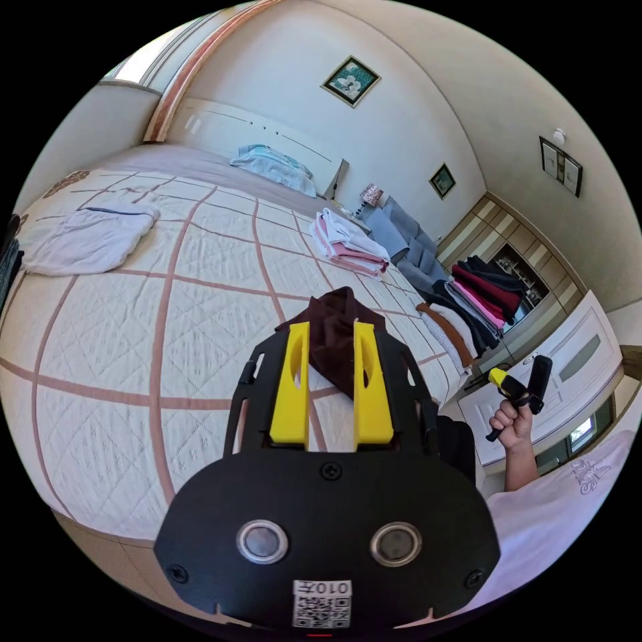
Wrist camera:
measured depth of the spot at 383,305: 64.4 cm
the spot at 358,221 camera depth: 225.0 cm
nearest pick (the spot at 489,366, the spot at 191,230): the spot at 191,230
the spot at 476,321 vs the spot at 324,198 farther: the spot at 324,198
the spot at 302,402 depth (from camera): 7.4 cm
